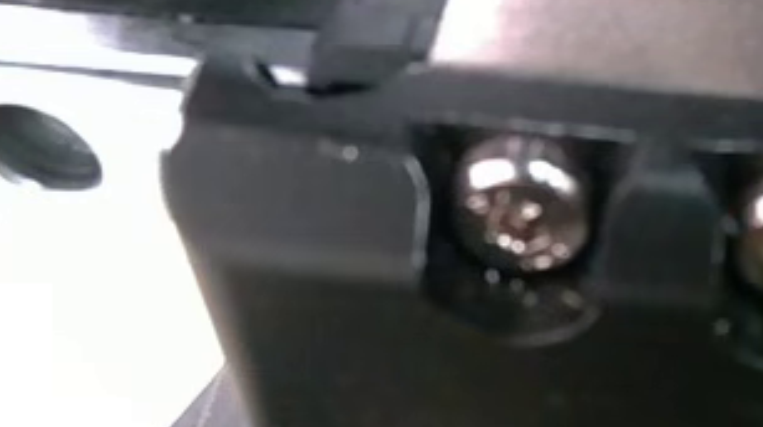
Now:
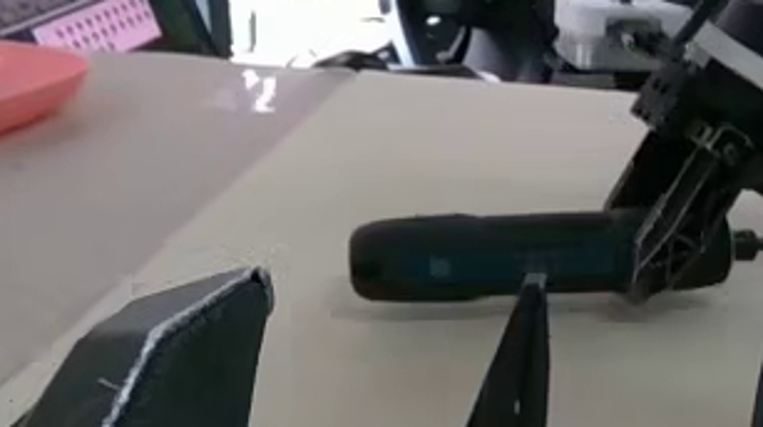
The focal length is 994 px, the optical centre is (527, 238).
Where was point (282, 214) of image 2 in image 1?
out of view
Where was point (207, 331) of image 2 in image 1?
on the gripper
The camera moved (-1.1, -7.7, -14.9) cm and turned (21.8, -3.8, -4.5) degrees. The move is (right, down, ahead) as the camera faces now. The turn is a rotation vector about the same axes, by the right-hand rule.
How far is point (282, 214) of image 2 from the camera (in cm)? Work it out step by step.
In image 1: out of view, so can't triangulate
Estimated depth: about 53.5 cm
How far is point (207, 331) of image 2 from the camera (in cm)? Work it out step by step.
In image 1: it moves with the camera, so can't triangulate
Estimated depth: about 8.3 cm
